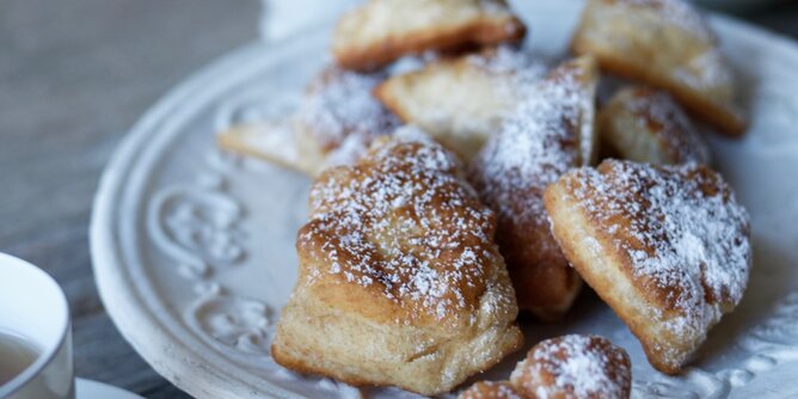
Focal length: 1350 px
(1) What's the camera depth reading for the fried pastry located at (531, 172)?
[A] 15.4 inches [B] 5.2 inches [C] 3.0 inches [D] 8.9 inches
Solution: [A] 15.4 inches
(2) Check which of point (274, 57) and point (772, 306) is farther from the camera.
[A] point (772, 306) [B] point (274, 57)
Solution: [B] point (274, 57)
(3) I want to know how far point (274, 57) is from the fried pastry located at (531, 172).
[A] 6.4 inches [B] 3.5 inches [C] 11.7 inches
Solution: [A] 6.4 inches
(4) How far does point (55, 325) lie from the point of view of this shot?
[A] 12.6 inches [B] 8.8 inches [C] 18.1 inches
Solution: [A] 12.6 inches
